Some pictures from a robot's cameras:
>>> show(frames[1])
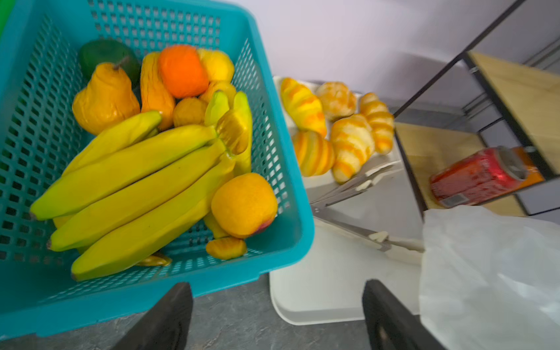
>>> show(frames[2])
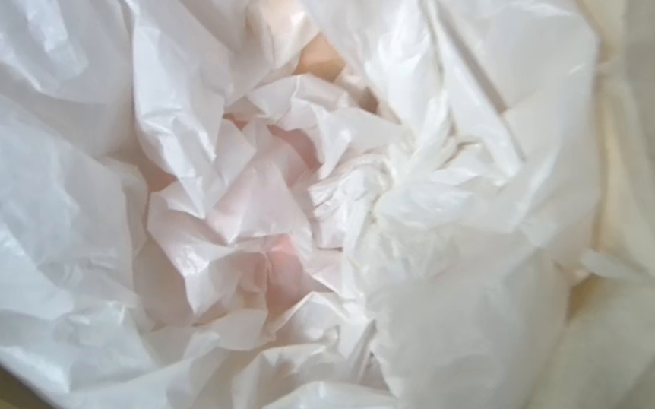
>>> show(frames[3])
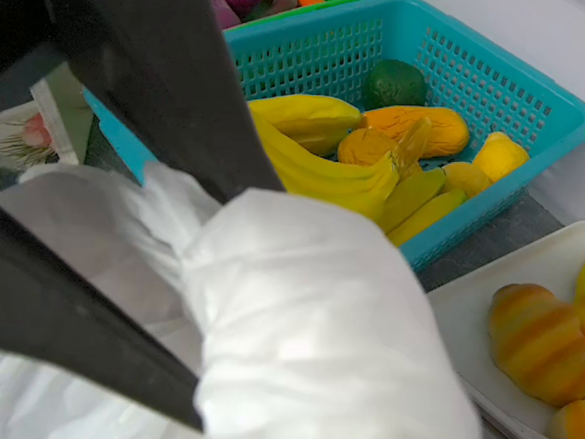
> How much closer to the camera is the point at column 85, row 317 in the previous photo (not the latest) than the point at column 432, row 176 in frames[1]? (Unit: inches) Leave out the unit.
11.4
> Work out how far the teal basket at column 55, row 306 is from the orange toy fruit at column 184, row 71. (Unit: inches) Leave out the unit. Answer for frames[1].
9.9
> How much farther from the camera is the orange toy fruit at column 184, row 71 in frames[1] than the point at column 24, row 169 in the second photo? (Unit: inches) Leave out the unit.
6.0
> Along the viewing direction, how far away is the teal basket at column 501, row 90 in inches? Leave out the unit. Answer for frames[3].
18.4
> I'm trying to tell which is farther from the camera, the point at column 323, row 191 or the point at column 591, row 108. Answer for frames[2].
point at column 323, row 191
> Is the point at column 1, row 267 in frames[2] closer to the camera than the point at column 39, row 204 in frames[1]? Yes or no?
Yes.
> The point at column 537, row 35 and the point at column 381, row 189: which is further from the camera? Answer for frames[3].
point at column 537, row 35
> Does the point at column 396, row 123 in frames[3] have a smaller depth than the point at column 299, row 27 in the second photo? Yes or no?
No.
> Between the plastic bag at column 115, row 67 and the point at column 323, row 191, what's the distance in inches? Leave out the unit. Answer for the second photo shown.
2.9
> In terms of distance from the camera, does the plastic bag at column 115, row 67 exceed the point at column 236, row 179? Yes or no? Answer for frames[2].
No.
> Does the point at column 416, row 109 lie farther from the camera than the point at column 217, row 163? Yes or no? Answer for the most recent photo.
Yes.
